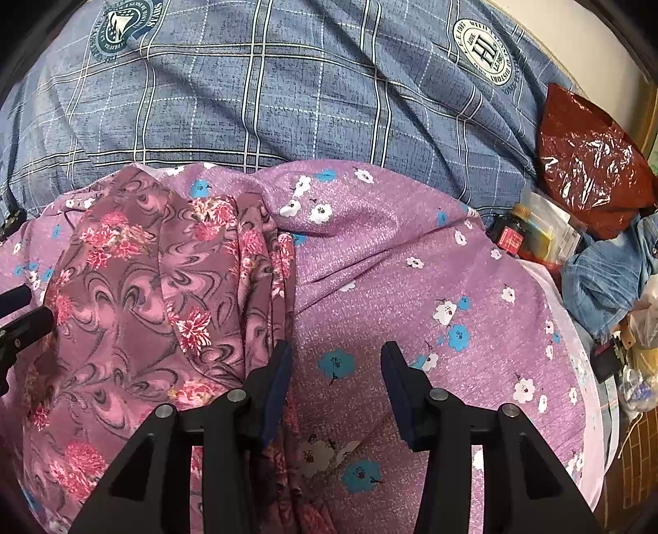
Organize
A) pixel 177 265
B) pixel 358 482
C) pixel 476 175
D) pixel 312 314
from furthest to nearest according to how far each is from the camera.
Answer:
pixel 476 175
pixel 312 314
pixel 177 265
pixel 358 482

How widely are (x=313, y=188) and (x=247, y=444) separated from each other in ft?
0.70

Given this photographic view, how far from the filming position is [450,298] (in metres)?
0.22

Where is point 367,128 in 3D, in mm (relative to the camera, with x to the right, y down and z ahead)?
(43, -190, 274)

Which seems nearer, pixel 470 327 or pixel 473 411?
pixel 473 411

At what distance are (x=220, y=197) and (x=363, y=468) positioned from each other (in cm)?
24.5

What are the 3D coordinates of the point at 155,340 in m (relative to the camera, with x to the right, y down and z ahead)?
(-0.098, 0.034, 0.111)

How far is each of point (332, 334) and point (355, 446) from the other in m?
0.08

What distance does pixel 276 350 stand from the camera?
0.352 feet

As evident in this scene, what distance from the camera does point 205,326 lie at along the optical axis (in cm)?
13.0

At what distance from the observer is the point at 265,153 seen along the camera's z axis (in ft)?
0.88

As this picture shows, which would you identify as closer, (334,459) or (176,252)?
(334,459)

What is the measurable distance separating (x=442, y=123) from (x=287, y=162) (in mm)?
228

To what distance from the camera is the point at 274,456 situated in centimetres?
9.3

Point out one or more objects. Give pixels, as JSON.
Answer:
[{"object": "crinkled red plastic bag", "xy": [588, 164]}]

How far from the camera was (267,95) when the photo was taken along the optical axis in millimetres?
231

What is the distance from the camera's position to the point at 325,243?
235 mm

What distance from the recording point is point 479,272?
25.8cm
